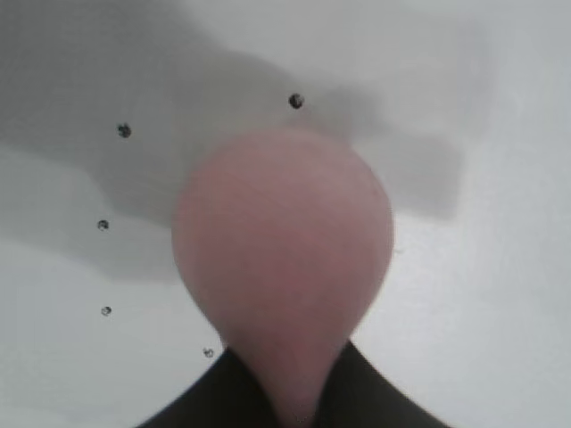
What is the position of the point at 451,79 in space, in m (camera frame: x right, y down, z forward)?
(0.045, -0.034, 0.127)

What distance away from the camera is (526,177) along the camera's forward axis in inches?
5.41

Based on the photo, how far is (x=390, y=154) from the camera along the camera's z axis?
13.2 centimetres

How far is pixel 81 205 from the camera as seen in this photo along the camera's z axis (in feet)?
0.43

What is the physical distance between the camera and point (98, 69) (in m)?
0.12

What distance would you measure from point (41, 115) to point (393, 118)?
96mm

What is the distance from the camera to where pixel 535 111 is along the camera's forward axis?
132 mm

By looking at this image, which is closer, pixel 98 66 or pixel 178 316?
pixel 98 66

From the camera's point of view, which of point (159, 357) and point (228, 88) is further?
point (159, 357)

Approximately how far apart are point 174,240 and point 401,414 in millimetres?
87

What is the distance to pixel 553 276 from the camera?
0.484ft

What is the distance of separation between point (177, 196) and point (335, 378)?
75 millimetres

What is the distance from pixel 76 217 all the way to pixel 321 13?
8.9 centimetres

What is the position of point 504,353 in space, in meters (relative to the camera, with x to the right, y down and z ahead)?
(0.072, 0.050, 0.154)

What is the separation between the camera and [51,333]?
5.66 inches

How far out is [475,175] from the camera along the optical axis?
136 millimetres
